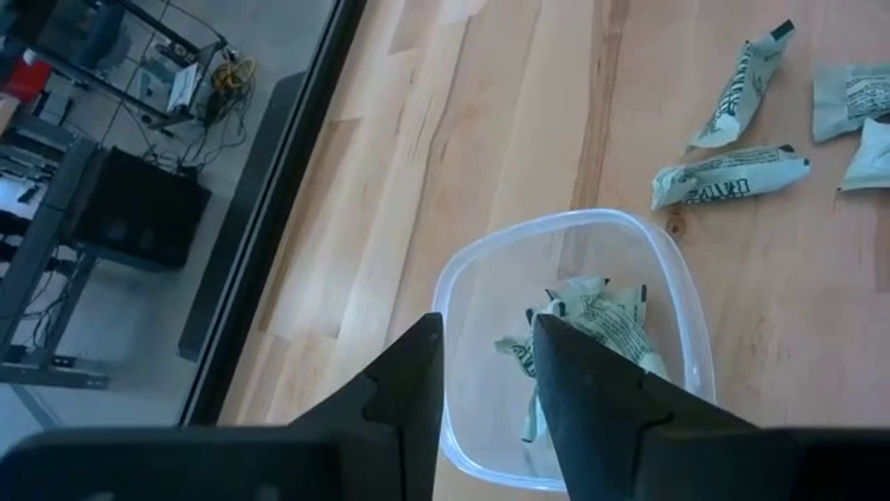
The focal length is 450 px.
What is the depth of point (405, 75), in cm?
32.7
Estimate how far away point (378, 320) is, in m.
0.263
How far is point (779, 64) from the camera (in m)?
0.182
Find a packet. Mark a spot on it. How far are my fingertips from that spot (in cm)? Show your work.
Where the fingertips would meet: pixel (490, 333), depth ≈ 11.0 cm
Packet: pixel (746, 173), depth ≈ 16.6 cm
Forward = object depth - fingertip depth = 16.6 - 11.0 = 5.6 cm
Right of the fingertips ≈ 10.0 cm
Down from the fingertips ≈ -4.9 cm
Distance = sqrt(forward^2 + right^2 + down^2) = sqrt(5.6^2 + 10.0^2 + (-4.9)^2) = 12.5 cm
